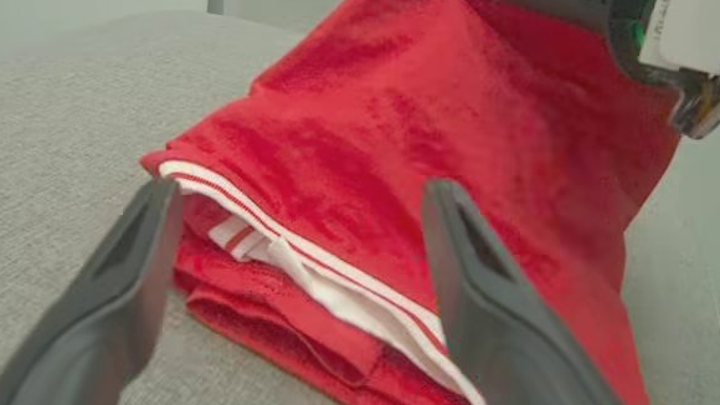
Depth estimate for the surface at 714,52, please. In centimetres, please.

About 18.0 cm.

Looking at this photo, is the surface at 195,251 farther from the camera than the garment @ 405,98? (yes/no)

no

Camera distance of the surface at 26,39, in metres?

That's 0.752 m.

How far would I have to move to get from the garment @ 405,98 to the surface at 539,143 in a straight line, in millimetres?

About 62 mm, straight-line.

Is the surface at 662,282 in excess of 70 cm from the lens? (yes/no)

no

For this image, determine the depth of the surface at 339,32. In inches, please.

Its depth is about 10.1 in.

